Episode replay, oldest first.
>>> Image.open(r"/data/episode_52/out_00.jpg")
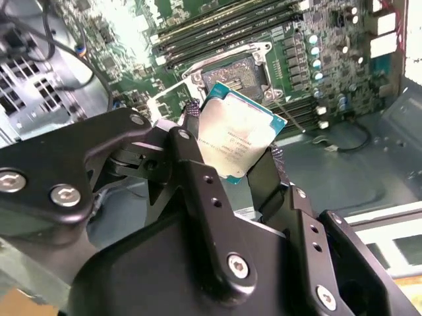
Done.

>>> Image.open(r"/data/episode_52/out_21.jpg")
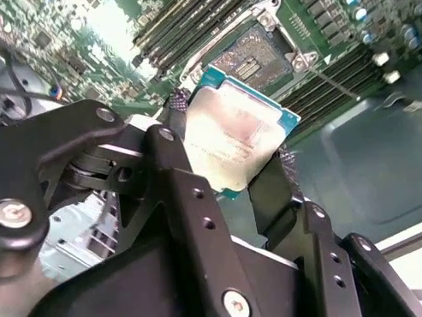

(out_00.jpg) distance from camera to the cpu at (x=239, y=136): 144 mm
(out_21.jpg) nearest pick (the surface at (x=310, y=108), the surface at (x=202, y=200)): The surface at (x=202, y=200)
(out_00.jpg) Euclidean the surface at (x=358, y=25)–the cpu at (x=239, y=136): 215 mm
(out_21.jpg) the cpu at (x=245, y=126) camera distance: 142 mm
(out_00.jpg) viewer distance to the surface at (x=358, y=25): 261 mm
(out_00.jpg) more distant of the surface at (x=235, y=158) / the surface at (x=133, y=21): The surface at (x=133, y=21)
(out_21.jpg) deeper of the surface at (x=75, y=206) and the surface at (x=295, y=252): The surface at (x=75, y=206)
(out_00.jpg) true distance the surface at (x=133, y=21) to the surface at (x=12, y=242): 264 mm
